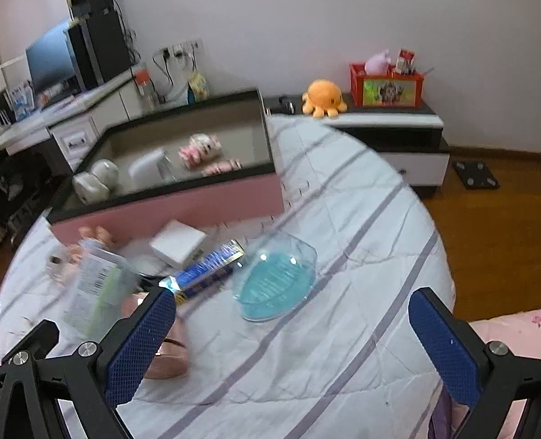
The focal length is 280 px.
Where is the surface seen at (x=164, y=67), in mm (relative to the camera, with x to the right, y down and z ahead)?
(-592, -814, 1279)

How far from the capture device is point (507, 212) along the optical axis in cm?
106.8

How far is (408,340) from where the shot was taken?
165mm

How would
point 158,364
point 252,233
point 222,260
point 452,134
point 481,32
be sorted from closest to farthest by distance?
point 158,364 → point 222,260 → point 252,233 → point 481,32 → point 452,134

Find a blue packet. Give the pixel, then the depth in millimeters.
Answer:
[205,270], 228 millimeters

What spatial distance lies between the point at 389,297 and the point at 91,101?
4.183 ft

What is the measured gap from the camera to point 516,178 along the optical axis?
4.032 feet

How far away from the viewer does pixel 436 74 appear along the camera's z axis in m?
1.142

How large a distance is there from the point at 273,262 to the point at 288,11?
1.303m

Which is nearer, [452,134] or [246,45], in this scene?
[246,45]

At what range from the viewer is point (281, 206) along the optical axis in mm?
275

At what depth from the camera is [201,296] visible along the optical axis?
0.734 ft

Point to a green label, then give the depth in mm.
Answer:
[94, 295], 191 mm

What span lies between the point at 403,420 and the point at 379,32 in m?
1.461

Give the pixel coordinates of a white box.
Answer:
(178,243)

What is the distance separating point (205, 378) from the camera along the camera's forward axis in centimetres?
17.1

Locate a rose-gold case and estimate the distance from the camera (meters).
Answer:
(164, 358), 0.154 meters

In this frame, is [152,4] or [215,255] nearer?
[215,255]

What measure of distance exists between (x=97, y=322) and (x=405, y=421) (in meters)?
0.229

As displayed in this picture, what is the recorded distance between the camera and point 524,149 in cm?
128.9

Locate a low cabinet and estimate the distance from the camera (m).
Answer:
(391, 127), 1.044 m

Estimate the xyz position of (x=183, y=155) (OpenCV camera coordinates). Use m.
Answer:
(-0.116, -0.084, 0.351)
